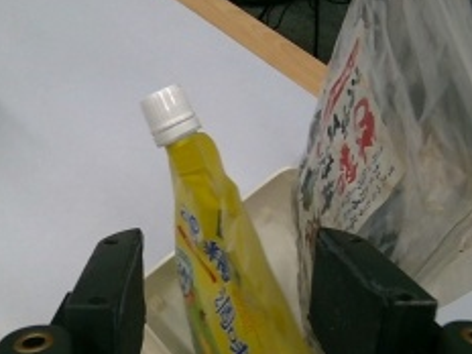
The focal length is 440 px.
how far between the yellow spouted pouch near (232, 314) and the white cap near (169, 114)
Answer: 96 mm
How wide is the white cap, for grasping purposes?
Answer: 19 mm
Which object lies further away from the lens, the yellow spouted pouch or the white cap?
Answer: the yellow spouted pouch
